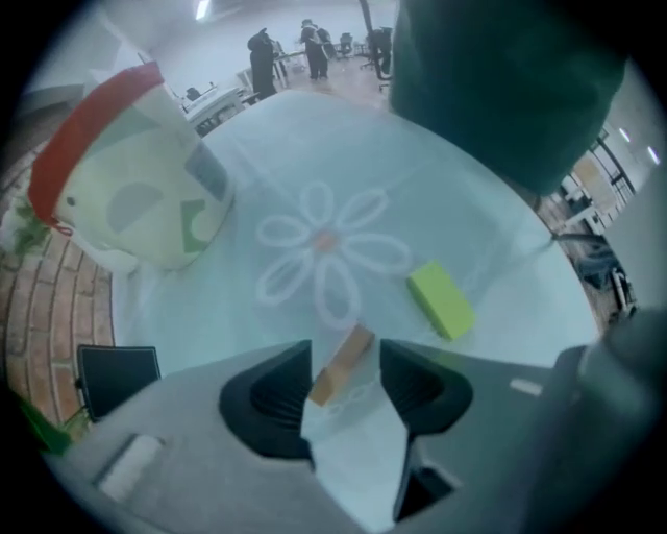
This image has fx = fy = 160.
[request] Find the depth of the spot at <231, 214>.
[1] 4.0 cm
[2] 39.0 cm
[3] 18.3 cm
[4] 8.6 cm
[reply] [3]
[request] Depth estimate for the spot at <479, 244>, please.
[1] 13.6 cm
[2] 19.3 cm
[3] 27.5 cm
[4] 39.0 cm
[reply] [1]
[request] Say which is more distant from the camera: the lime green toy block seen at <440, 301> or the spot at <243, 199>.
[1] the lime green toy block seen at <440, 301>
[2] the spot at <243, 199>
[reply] [2]
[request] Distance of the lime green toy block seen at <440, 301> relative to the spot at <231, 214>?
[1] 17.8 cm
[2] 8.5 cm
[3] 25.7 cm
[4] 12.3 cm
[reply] [3]
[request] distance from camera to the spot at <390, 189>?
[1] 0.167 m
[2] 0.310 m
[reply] [1]
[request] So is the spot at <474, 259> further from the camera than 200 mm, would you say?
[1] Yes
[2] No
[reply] [2]
